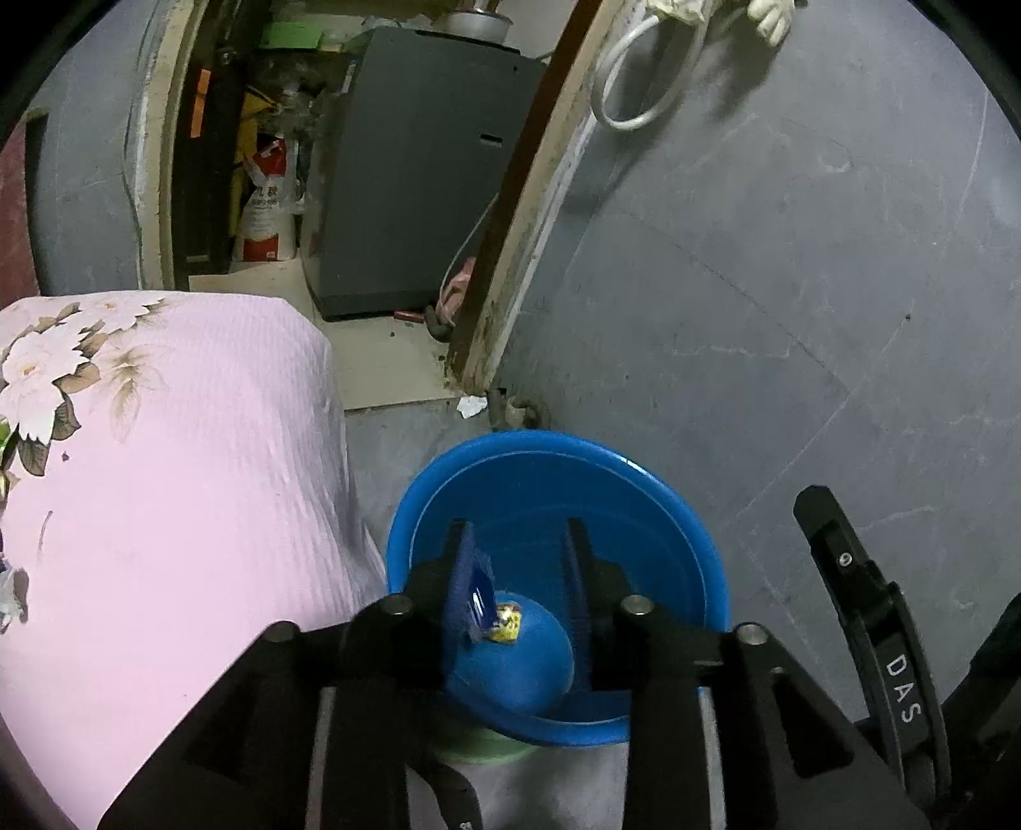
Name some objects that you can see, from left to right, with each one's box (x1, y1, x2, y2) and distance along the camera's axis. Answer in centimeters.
1. red white plastic bag: [233, 138, 297, 262], 108.7 cm
2. gray washing machine: [300, 27, 545, 319], 73.1 cm
3. blue plastic basin: [386, 430, 729, 746], 37.8 cm
4. pink cloth: [436, 257, 476, 324], 108.2 cm
5. yellow snack packet: [486, 602, 522, 644], 44.7 cm

